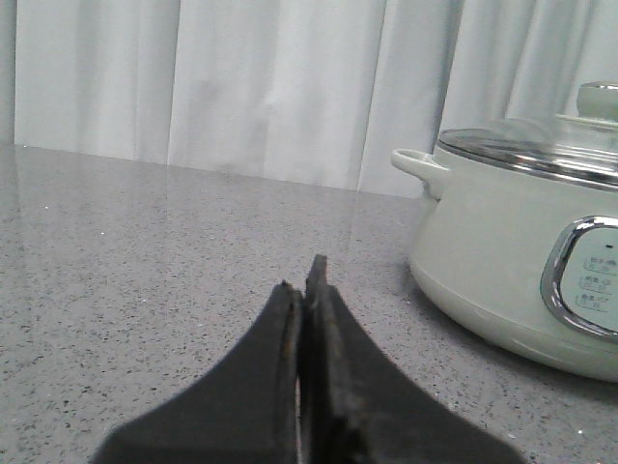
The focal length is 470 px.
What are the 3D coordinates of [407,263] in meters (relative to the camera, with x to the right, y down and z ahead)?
(0.101, 0.055, 0.491)

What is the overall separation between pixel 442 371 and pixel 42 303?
0.898 ft

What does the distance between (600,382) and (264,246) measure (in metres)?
0.303

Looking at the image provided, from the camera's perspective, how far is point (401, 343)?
33.5cm

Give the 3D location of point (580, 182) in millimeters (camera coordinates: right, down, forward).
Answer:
(160, -17, 281)

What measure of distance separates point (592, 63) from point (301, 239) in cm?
53.9

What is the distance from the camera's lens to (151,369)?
0.273m

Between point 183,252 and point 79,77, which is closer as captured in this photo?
point 183,252

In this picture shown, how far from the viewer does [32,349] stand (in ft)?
0.913

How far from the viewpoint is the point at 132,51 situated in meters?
0.733

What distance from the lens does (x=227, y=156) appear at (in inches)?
30.80

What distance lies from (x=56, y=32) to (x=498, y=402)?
2.521 feet

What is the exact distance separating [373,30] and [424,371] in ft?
1.823

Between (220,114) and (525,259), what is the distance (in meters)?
0.568

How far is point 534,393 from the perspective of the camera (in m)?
0.297

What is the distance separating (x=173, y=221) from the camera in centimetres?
52.7

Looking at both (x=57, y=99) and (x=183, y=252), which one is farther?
(x=57, y=99)

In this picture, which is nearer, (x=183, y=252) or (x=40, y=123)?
(x=183, y=252)

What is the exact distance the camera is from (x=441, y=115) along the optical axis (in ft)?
2.485

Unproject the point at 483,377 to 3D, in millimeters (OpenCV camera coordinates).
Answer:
(112, 108, 308)

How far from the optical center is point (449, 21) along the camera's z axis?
2.355ft

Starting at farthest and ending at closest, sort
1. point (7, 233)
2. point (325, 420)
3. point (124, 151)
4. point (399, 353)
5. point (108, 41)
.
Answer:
point (124, 151) > point (108, 41) > point (7, 233) > point (399, 353) > point (325, 420)

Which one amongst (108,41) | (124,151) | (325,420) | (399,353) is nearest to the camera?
(325,420)
